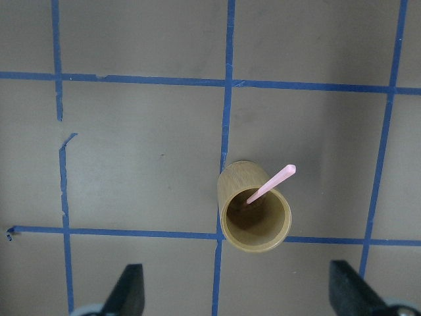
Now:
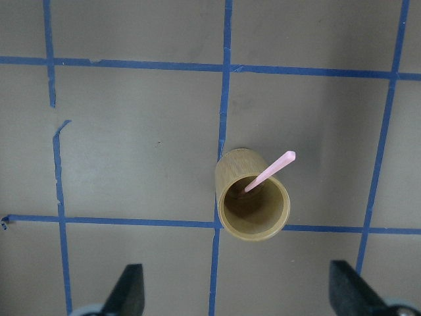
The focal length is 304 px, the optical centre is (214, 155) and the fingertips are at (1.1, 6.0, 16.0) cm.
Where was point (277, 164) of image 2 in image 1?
[278, 177]
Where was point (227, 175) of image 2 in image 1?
[229, 187]
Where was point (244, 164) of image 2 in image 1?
[246, 176]
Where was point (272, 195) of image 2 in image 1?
[273, 207]
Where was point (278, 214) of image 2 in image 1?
[280, 225]
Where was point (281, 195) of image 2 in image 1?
[283, 207]
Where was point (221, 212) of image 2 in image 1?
[223, 223]
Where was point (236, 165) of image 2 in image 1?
[238, 177]
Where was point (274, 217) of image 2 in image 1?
[276, 229]
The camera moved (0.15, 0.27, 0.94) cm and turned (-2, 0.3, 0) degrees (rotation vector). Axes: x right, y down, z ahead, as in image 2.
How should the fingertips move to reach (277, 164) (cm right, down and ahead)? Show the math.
Same point in image 1: (278, 177)
Lens distortion: small
Corrected for the turn = (278, 177) rotated by (2, -0.3, 0) degrees = (276, 166)
Disparity in y = 166 − 164 = 2 px, too small to triangulate
Estimated depth ≈ 26.1 cm
Right of the camera = (x − centre x) × depth / focal length = (277 − 214) × 26.1 / 304 = 5.4 cm
Down from the camera = (y − centre y) × depth / focal length = (164 − 155) × 26.1 / 304 = 0.8 cm
From the fingertips = (right, down, depth) − fingertips = (5.4, 0.8, 26.1) − (1.1, 6.0, 16.0) = (4.3, -5.2, 10.1) cm
Between the fingers? no
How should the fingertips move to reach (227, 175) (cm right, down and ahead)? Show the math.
Same point in image 1: (229, 187)
Lens distortion: small
Corrected for the turn = (229, 187) rotated by (2, -0.3, 0) degrees = (227, 176)
Disparity in y = 176 − 175 = 1 px, too small to triangulate
Estimated depth ≈ 35.7 cm
Right of the camera = (x − centre x) × depth / focal length = (227 − 214) × 35.7 / 304 = 1.5 cm
Down from the camera = (y − centre y) × depth / focal length = (175 − 155) × 35.7 / 304 = 2.3 cm
From the fingertips = (right, down, depth) − fingertips = (1.5, 2.3, 35.7) − (1.1, 6.0, 16.0) = (0.4, -3.7, 19.7) cm
Between the fingers? no
